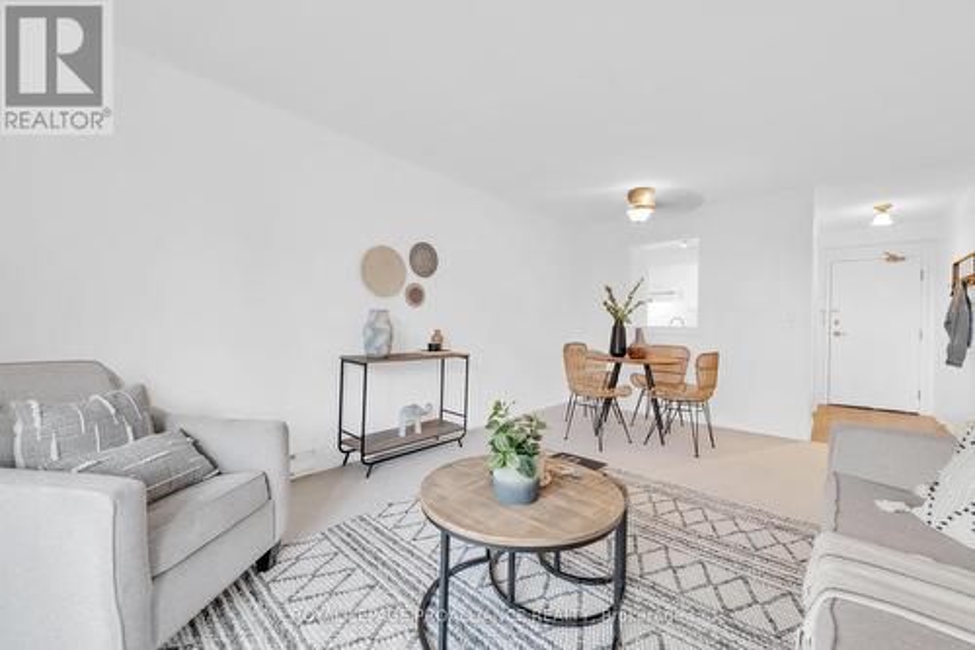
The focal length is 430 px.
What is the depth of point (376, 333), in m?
2.994
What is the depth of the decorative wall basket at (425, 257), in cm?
356.6
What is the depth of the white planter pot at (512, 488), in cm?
142.3
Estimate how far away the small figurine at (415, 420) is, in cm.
319.3
